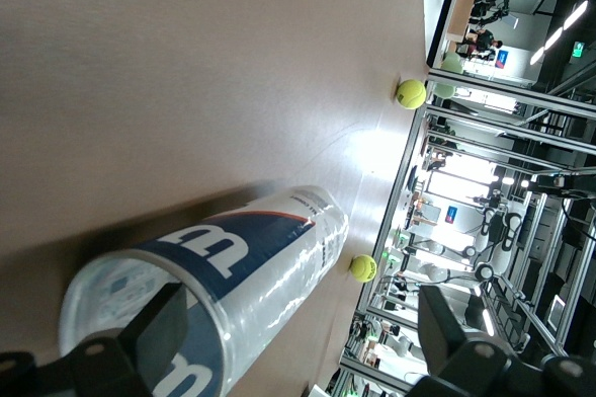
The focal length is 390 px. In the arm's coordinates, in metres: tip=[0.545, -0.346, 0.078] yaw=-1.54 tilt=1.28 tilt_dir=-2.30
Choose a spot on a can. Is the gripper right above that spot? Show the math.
Can: at (207, 299)
Going straight down, the gripper lands at: (245, 284)
Offset right in the image: about -0.016 m
Offset up in the image: about 0.017 m (measured parallel to the ground, though from here the point appears below the landing spot)
Image right, in the arm's axes = (cos(yaw), sin(yaw)) = (cos(-1.54), sin(-1.54)) = (0.031, -1.000)
Image up, in the arm's axes = (-sin(yaw), cos(yaw)) = (1.000, 0.031)
Move = offset right * image right + offset up * image up = -0.016 * (0.031, -1.000) + 0.017 * (1.000, 0.031) = (0.017, 0.017) m
Target = tip + move = (0.545, -0.346) + (0.017, 0.017) = (0.562, -0.329) m
Length of the move = sqrt(0.017^2 + 0.017^2) = 0.024 m
Lined up (within 0.02 m)? 0.024 >= 0.02, so no
